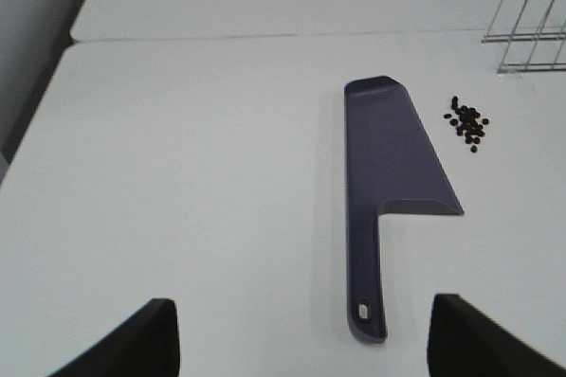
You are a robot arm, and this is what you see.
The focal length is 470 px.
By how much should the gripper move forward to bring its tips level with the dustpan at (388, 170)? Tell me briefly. 13.4 inches ahead.
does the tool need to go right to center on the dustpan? yes
